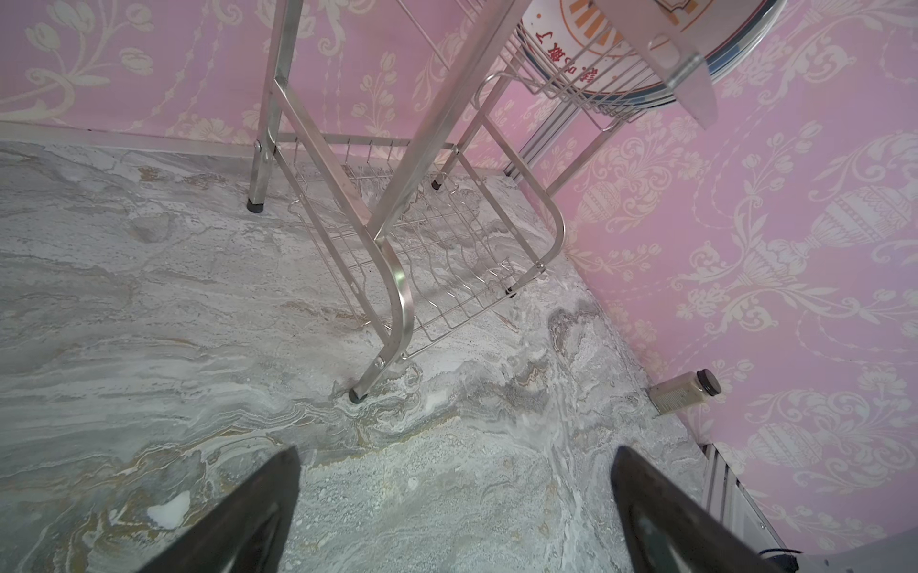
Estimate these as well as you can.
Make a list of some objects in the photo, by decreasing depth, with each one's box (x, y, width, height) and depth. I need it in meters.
glass jar: [648, 369, 73, 45], 0.580 m
metal dish rack: [247, 0, 470, 403], 0.485 m

